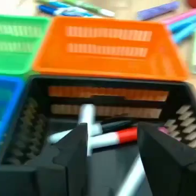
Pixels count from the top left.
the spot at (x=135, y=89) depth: 6.7 in
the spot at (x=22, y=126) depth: 5.6 in
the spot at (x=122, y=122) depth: 7.4 in
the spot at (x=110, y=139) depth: 6.8 in
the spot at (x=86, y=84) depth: 6.6 in
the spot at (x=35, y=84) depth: 6.5 in
